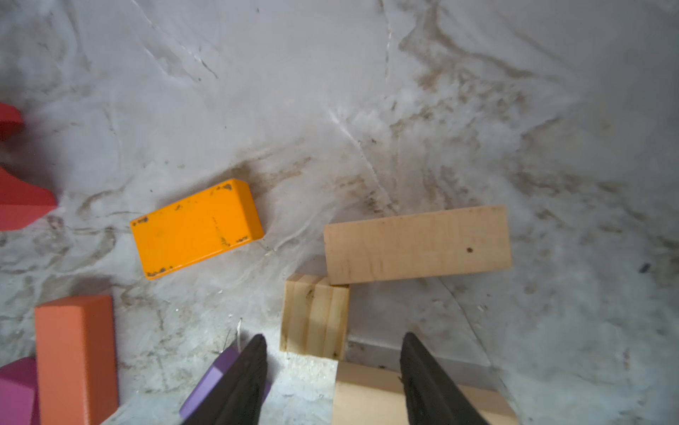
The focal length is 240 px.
Suppose the orange bar @ column 74, row 321 was accidentally set down in the yellow-orange block @ column 206, row 225's spot. To return it, should it go left or right in this view?
=> left
When the orange bar @ column 74, row 321 is pulled away from the yellow-orange block @ column 206, row 225, which side of the orange bar @ column 74, row 321 goes last, left or right?
=> right
